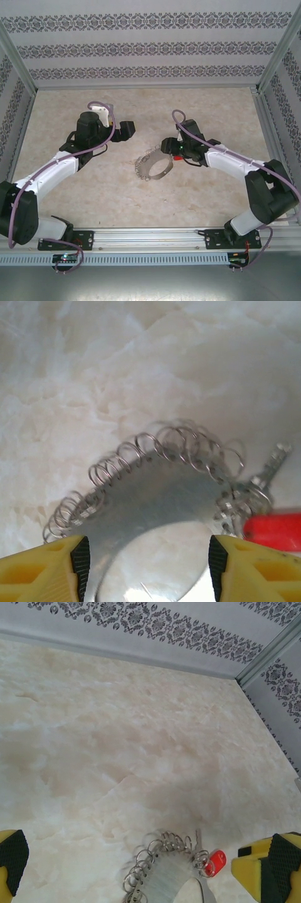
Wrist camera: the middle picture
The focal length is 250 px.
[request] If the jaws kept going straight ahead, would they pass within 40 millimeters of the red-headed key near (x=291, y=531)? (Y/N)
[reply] N
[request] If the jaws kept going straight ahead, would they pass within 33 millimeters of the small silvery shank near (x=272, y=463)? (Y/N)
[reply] N
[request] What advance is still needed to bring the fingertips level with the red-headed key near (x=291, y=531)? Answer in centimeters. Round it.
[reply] Approximately 4 centimeters.
